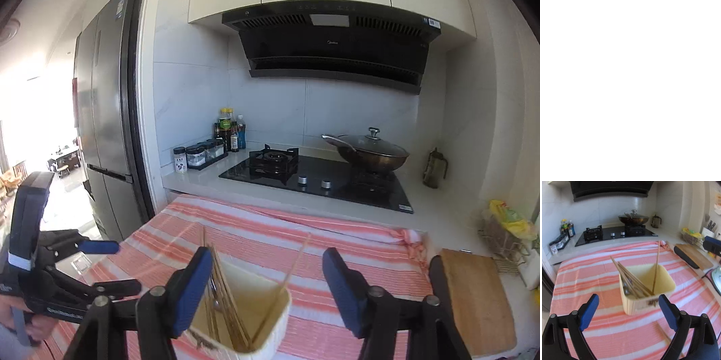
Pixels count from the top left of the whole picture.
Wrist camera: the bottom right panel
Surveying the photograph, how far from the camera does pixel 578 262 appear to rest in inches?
18.85

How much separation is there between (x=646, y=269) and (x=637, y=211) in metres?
1.018

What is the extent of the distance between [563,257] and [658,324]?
2.311 ft

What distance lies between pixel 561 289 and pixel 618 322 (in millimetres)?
338

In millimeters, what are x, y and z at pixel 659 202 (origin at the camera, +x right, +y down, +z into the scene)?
(390, -929, 845)

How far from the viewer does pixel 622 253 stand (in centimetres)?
56.1

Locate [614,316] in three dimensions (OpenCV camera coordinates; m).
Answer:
(-0.062, 0.165, 0.270)

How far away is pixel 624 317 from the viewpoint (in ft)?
0.886

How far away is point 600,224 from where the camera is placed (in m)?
0.923

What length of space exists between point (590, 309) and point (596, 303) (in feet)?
0.066

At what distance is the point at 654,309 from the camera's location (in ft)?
0.958

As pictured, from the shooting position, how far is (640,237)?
27.01 inches

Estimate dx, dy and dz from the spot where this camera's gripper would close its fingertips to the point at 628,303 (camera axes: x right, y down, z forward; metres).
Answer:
(-0.002, 0.048, 0.080)

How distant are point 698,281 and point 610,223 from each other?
1103mm

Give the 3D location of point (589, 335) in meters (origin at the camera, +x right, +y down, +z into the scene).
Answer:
(-0.143, 0.225, 0.199)

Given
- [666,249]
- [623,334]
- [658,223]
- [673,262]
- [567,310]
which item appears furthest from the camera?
[658,223]

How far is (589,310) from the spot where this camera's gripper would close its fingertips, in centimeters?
6.5

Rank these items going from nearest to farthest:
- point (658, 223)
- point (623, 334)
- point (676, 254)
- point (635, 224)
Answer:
point (623, 334)
point (676, 254)
point (635, 224)
point (658, 223)

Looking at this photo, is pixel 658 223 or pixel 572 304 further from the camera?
pixel 658 223

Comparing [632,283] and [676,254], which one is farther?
[676,254]

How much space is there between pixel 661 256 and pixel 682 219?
1.872 feet

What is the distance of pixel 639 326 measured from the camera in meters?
0.246

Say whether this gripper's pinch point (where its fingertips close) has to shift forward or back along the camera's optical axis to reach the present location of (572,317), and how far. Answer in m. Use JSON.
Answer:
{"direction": "back", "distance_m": 0.071}

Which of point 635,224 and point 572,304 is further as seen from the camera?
point 635,224

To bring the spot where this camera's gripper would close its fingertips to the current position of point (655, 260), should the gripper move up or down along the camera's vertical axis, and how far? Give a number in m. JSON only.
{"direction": "up", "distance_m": 0.104}

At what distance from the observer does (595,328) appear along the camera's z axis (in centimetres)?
22.5

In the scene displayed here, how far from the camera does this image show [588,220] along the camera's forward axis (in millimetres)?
826
